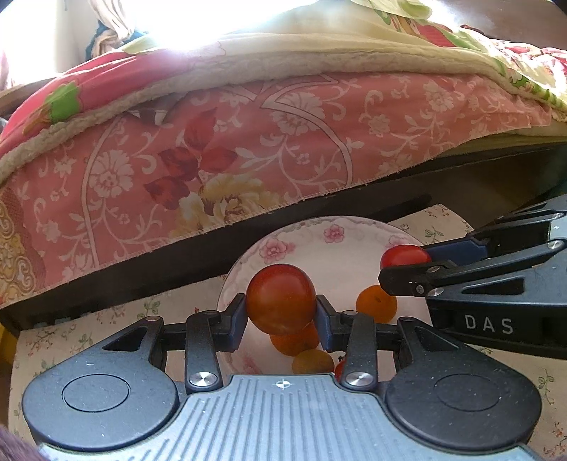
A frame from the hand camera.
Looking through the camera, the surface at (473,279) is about 8.7 cm away.
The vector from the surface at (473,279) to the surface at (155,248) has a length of 22.8 cm.
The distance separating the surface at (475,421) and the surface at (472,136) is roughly 34.3 cm.
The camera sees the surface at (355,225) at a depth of 23.9 cm.
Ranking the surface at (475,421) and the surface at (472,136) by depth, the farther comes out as the surface at (472,136).
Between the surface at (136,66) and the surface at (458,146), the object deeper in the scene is the surface at (458,146).
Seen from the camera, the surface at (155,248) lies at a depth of 21.3 cm.
